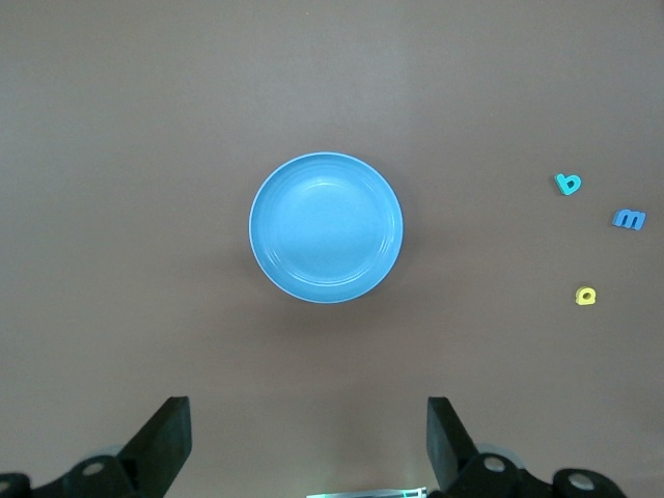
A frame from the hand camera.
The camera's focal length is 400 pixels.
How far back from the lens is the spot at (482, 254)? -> Approx. 55.0 cm.
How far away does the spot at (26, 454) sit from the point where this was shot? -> Approx. 62.1 cm.
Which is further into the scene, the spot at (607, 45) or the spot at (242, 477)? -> The spot at (242, 477).
